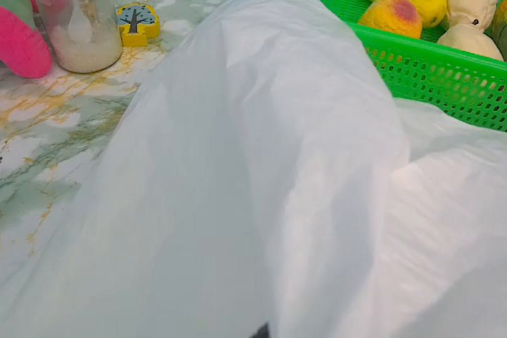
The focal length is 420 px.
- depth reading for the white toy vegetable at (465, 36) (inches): 15.9
